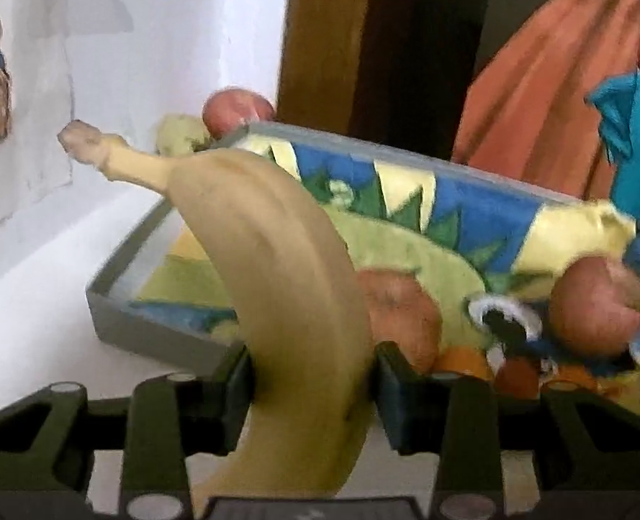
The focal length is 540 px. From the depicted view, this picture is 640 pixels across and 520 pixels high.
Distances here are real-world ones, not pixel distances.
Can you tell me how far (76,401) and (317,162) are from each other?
1.262 ft

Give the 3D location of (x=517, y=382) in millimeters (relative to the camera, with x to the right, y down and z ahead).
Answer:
(101, 64, 257)

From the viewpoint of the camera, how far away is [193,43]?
45.9cm

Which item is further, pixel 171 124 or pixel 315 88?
pixel 315 88

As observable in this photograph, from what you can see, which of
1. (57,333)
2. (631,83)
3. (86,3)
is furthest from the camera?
(631,83)

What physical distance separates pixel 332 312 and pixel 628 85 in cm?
64.6

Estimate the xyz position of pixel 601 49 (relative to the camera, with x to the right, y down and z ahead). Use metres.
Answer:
(0.361, -0.262, 0.574)

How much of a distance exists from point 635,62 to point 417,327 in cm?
55.6

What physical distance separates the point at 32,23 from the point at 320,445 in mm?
302

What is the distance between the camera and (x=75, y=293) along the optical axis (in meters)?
0.312

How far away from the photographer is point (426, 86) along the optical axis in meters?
0.683

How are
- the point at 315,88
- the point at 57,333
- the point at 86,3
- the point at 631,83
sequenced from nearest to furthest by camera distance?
the point at 57,333 < the point at 86,3 < the point at 315,88 < the point at 631,83

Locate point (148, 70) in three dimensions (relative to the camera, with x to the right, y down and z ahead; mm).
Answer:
(-144, -157, 411)

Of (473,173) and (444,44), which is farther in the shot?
(444,44)

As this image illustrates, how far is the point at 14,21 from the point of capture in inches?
10.25

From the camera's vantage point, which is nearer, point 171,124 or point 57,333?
point 57,333

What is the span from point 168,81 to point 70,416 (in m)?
0.415

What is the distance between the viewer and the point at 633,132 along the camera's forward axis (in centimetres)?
61.4

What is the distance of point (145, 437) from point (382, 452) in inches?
7.41

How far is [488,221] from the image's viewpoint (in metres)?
0.420

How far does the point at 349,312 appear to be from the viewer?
13.6 cm

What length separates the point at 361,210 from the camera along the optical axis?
41.9 centimetres

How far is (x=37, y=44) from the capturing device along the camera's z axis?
0.284 metres
